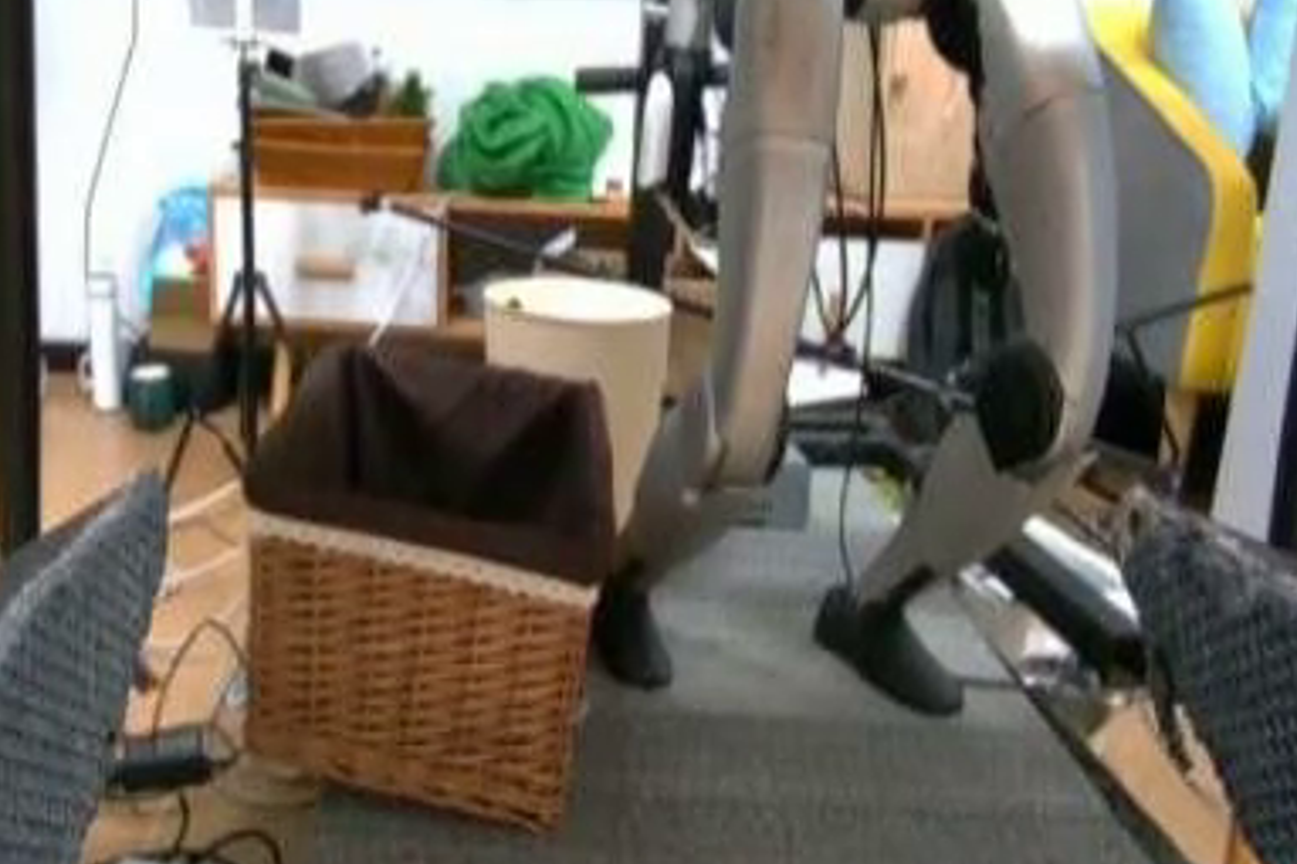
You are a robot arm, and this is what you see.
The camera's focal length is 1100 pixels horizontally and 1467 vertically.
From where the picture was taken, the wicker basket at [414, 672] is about 0.95 m away.
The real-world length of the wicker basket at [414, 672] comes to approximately 0.29 m.
